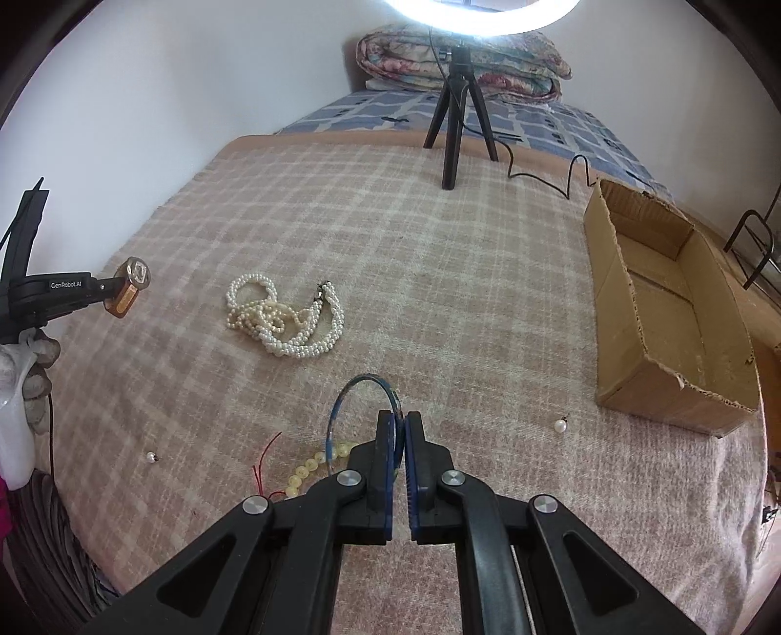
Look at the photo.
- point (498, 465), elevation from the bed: 0.0 inches.
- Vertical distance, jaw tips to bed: 2.1 inches.
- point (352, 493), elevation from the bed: 3.9 inches.
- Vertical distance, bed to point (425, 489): 3.8 inches.
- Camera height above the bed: 7.2 inches.
